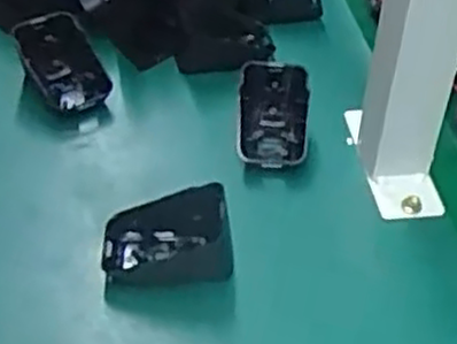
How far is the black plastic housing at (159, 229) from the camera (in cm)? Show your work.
Opposite edges: (103, 235), (231, 235)
Actual size ≈ 7.2 cm
Apparent size = 231 - 103 = 128 px
Focal length ≈ 830 px
Distance from the camera = focal length * actual size / apparent size = 830 * 7.2 / 128 = 46.7 cm
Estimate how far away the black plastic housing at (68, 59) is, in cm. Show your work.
Opposite edges: (33, 18), (87, 115)
Actual size ≈ 7.6 cm
Apparent size = sqrt((87 - 33)^2 + (115 - 18)^2) = 111 px
Distance from the camera = focal length * actual size / apparent size = 830 * 7.6 / 111 = 56.8 cm
